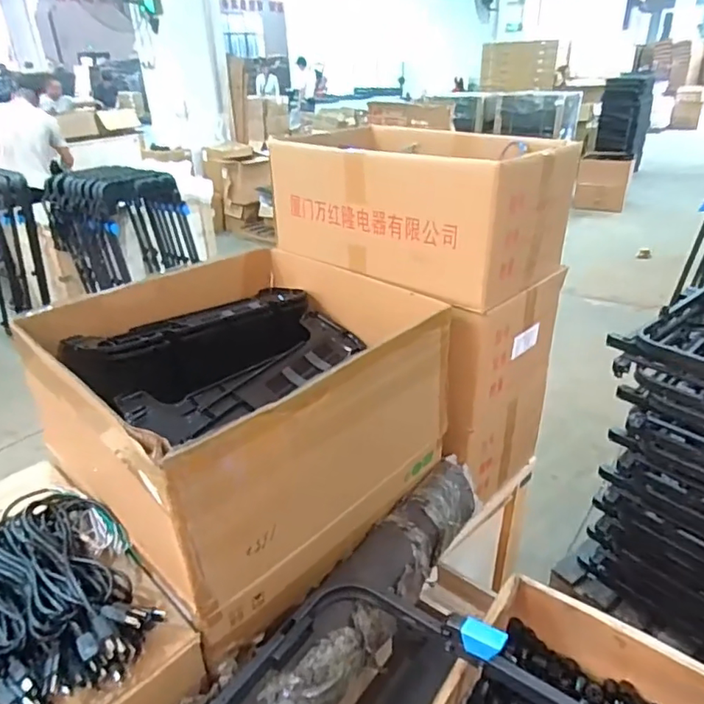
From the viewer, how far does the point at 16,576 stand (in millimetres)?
791

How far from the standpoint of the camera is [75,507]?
0.885 m

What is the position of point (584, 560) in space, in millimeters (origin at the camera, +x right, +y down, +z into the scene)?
(736, 659, 1727)

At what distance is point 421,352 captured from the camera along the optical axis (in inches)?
36.40

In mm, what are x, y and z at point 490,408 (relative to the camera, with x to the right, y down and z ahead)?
(280, 114, 1101)

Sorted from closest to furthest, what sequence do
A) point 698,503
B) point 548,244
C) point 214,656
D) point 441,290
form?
point 214,656 → point 441,290 → point 548,244 → point 698,503

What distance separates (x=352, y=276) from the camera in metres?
1.153

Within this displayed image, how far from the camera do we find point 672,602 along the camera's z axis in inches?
59.00

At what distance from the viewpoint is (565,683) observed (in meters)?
0.829

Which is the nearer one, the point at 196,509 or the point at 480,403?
the point at 196,509

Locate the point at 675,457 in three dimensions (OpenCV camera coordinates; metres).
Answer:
(0.828, 0.270, 1.396)

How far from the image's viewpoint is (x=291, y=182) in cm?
114.0

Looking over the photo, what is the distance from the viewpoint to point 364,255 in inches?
43.02

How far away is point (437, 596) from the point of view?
1094 mm

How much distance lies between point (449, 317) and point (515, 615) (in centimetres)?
50.2

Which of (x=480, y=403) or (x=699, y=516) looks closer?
(x=480, y=403)

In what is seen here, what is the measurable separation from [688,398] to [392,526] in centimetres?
87.9

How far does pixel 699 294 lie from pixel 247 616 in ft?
5.306

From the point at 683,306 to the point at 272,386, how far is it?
4.255 feet

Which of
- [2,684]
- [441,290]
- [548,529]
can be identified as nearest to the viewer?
[2,684]

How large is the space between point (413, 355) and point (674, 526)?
1.028 metres

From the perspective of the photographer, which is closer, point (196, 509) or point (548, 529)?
point (196, 509)

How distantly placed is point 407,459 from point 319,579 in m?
0.259
